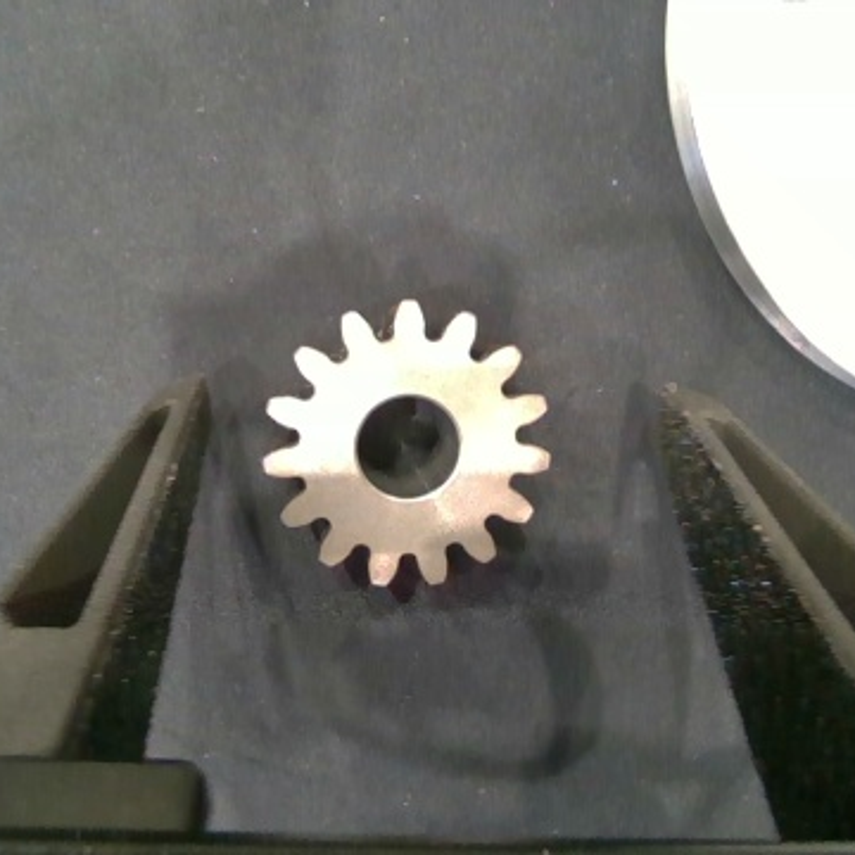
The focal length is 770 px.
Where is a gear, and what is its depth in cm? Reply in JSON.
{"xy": [407, 454], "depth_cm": 13.3}
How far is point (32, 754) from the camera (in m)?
0.064
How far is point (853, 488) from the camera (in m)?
0.144
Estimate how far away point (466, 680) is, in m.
0.145
